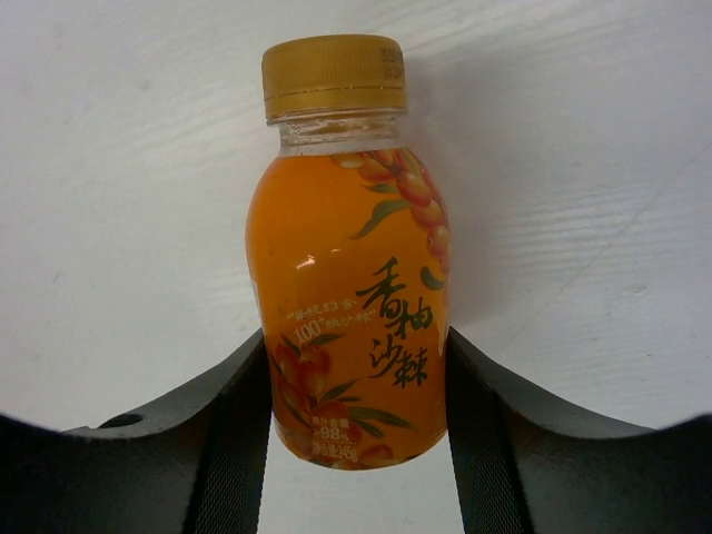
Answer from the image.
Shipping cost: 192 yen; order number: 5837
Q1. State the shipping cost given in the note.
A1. The shipping cost is 192 yen.

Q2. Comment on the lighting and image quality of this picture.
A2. The picture is somewhat dim and grainy, with soft shadows and slight blur, though the large lettering is still readable.

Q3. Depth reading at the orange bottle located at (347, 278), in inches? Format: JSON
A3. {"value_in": 4.3}

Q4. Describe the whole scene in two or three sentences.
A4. A small plastic bottle with a golden-yellow cap and a bright orange wrapper is seen against a plain whitish surface. The wrapper shows orange berries, green leaves and Chinese writing. Two dark gripper fingers reach in from the bottom corners on either side of the bottle's lower half.

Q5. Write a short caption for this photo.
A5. A small orange drink bottle sits between two dark gripper fingers over a pale surface.

